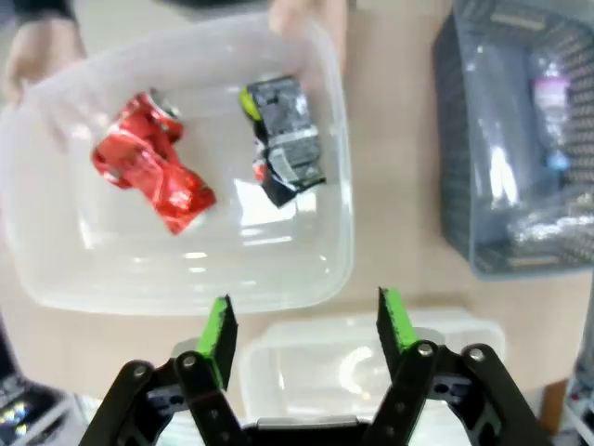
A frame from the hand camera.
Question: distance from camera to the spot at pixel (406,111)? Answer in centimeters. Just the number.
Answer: 40.0

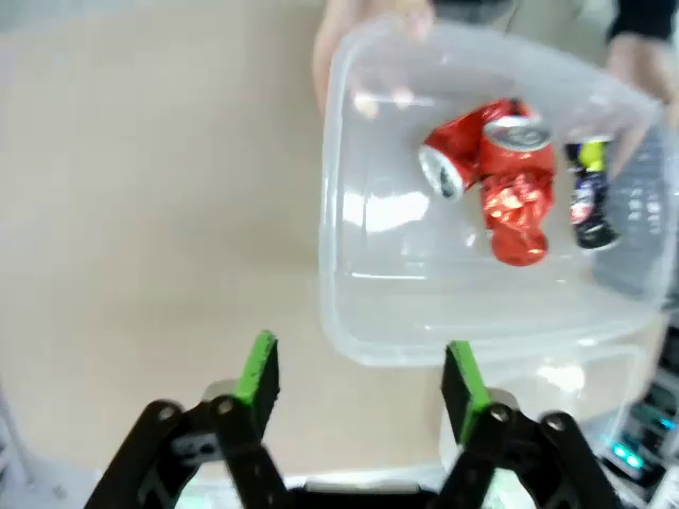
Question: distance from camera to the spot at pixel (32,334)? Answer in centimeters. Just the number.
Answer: 37.3

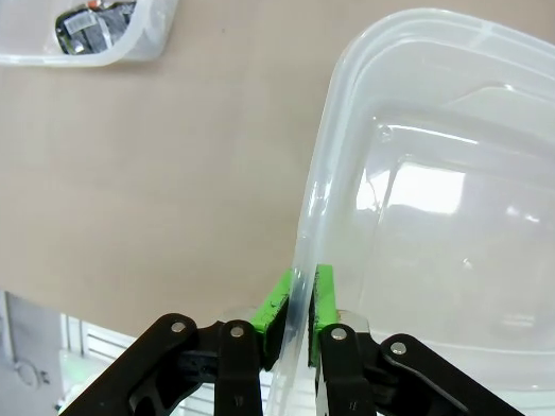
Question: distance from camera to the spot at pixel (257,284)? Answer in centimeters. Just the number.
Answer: 37.4

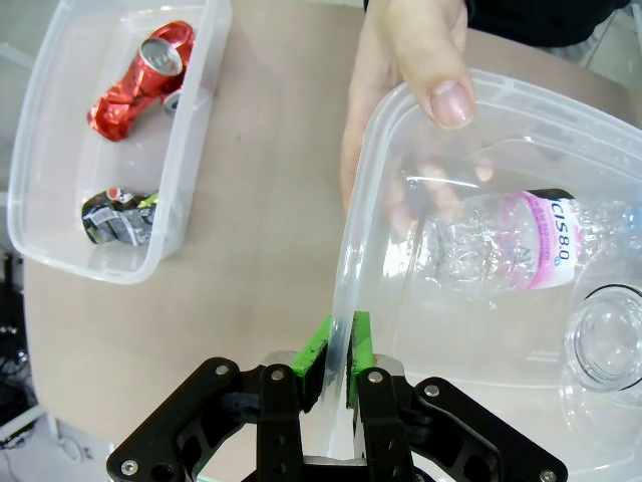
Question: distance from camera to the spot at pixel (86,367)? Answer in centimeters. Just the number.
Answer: 40.0

